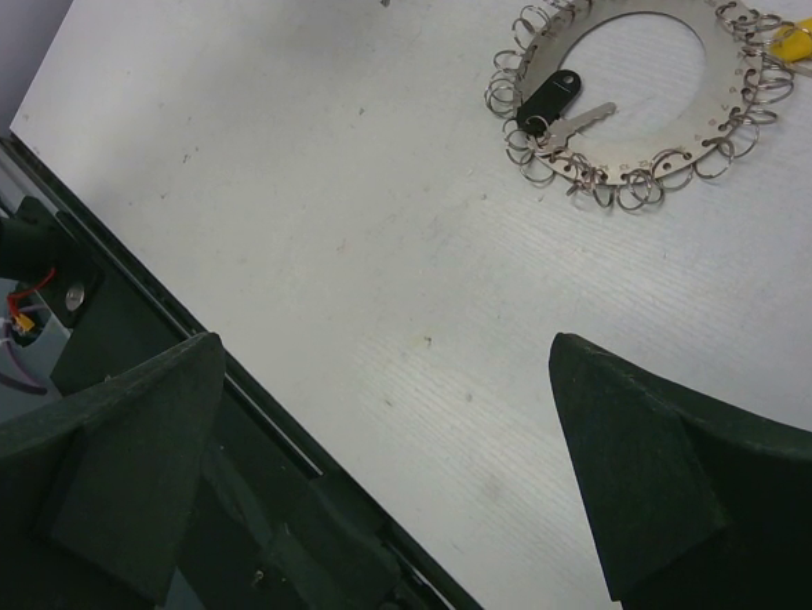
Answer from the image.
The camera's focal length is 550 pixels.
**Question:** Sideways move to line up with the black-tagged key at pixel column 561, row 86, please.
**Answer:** Around 10.8 cm to the right.

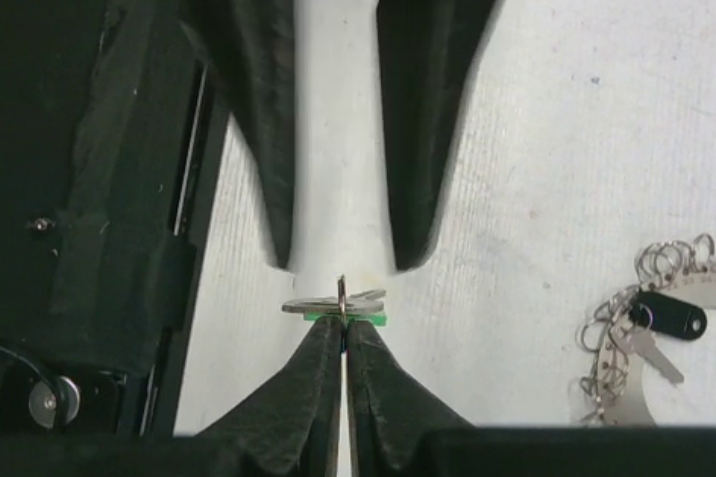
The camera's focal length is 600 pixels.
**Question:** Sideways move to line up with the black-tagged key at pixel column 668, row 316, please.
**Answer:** Around 18.7 cm to the right.

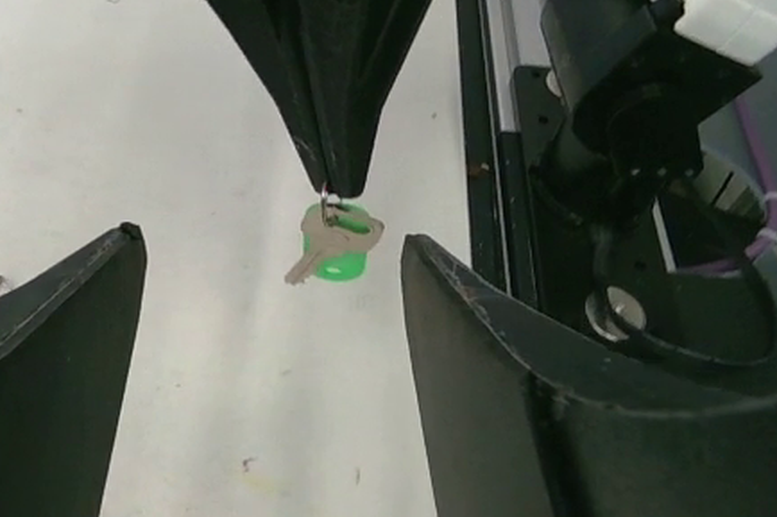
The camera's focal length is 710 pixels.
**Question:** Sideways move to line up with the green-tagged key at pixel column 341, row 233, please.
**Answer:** Around 2.0 cm to the right.

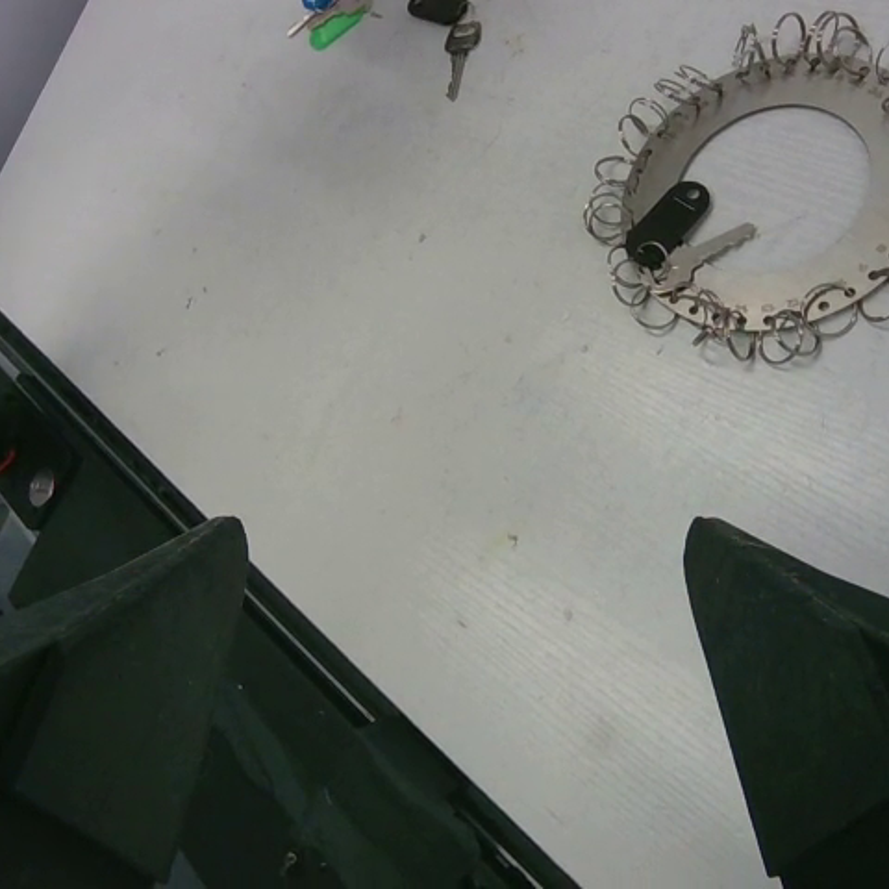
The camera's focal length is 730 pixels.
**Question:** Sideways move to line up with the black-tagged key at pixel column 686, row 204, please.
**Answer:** Around 10.3 cm to the right.

